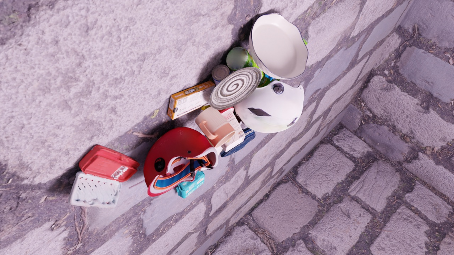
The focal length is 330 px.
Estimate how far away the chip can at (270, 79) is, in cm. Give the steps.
Edges: (259, 87), (308, 42)
Physical size across the view ≈ 24.4 cm
Apparent size = sqrt((308 - 259)^2 + (87 - 42)^2) = 67 px
Distance from the camera = focal length * physical size / apparent size = 330 * 24.4 / 67 = 120.2 cm
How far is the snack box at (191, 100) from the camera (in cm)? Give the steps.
Edges: (167, 108), (214, 87)
Physical size across the view ≈ 14.9 cm
Apparent size = sqrt((214 - 167)^2 + (108 - 87)^2) = 51 px
Distance from the camera = focal length * physical size / apparent size = 330 * 14.9 / 51 = 96.4 cm
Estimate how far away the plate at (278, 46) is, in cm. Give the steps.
Edges: (278, 14), (278, 79)
Physical size across the view ≈ 19.2 cm
Apparent size = 79 - 14 = 65 px
Distance from the camera = focal length * physical size / apparent size = 330 * 19.2 / 65 = 97.5 cm
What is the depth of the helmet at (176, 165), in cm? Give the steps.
Edges: (145, 181), (214, 147)
Physical size across the view ≈ 23.3 cm
Apparent size = sqrt((214 - 145)^2 + (181 - 147)^2) = 77 px
Distance from the camera = focal length * physical size / apparent size = 330 * 23.3 / 77 = 99.9 cm
